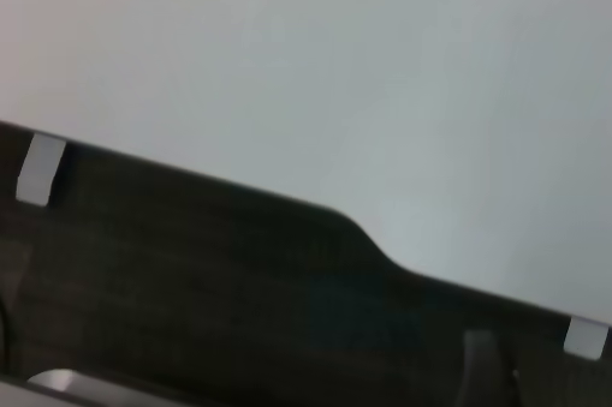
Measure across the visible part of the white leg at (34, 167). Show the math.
Physical span ≈ 6.3 cm
Edges: (23, 164), (54, 174)
Apparent span = √((54 − 23)² + (174 − 164)²) = 33 px
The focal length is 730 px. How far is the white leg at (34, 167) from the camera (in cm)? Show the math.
Depth = focal length × physical span ÷ apparent span = 730 × 6.3 ÷ 33 = 139.4 cm
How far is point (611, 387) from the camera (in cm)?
132.5
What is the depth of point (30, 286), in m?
1.415
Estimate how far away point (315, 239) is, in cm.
138.3
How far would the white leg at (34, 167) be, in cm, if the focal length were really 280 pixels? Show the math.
Depth = focal length × physical span ÷ apparent span = 280 × 6.3 ÷ 33 = 53.5 cm
